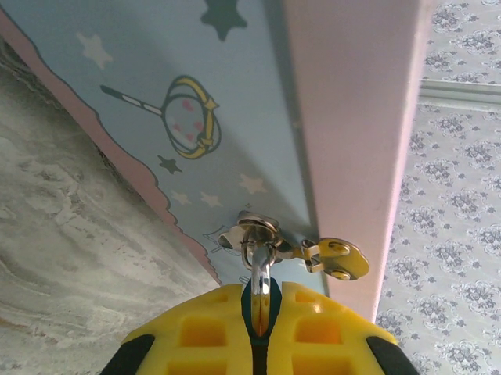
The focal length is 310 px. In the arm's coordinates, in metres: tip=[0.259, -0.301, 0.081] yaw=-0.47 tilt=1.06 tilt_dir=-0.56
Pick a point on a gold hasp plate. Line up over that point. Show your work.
Gold hasp plate: at (338, 258)
Spot straight below the gripper: (113, 234)
Gap right in the picture ≈ 0.016 m
Gap up in the picture ≈ 0.012 m (measured in the arm's xy plane; from this camera angle, the point appears below the landing spot)
Picture right, in the arm's axes = (cos(yaw), sin(yaw)) = (cos(-0.47), sin(-0.47)) = (0.892, -0.453)
Picture up, in the arm's axes = (-sin(yaw), cos(yaw)) = (0.453, 0.892)
Move = gap right × picture right + gap up × picture up = 0.016 × (0.892, -0.453) + 0.012 × (0.453, 0.892) = (0.020, 0.003) m
Goal = tip + move = (0.259, -0.301) + (0.020, 0.003) = (0.279, -0.298) m
Length of the move = √(0.020² + 0.003²) = 0.02022 m
Already lined up (within 0.02 m)? 0.02022 ≥ 0.02, so no
